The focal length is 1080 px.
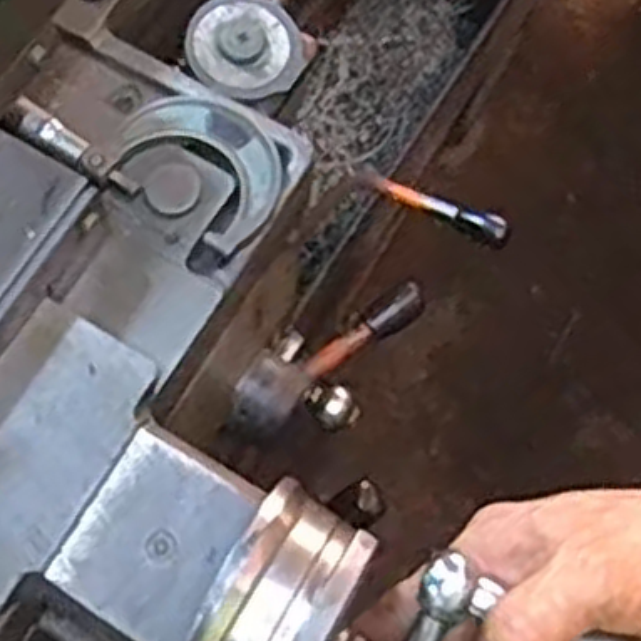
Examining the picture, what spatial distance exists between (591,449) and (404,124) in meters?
0.503

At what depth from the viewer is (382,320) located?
652 mm

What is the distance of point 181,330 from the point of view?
45.7cm

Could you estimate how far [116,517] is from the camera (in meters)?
0.416

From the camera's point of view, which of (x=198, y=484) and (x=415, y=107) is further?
(x=415, y=107)

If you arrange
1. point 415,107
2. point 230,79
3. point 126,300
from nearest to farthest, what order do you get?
point 126,300
point 230,79
point 415,107

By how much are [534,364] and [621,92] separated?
0.431 metres

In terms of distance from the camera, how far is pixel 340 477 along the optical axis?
1345 mm

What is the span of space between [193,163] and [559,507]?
210 millimetres

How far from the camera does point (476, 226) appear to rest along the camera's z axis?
805 mm

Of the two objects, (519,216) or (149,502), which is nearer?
(149,502)

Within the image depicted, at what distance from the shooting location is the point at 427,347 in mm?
1431

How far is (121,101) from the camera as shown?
0.513 metres

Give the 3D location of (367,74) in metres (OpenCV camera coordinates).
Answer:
(0.048, -0.248, 1.081)

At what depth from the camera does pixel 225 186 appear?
18.87 inches

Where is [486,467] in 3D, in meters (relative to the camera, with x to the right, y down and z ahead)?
(0.195, 0.172, 1.345)

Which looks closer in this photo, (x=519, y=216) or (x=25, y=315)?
(x=25, y=315)

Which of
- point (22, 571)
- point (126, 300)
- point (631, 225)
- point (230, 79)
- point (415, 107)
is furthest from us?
point (631, 225)

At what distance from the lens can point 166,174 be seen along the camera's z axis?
480mm

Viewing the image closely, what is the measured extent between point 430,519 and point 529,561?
2.978ft

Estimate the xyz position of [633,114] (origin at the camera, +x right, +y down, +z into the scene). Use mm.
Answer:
(441, -293, 1551)

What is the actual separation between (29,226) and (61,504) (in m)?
0.108

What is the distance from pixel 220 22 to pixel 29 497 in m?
0.257
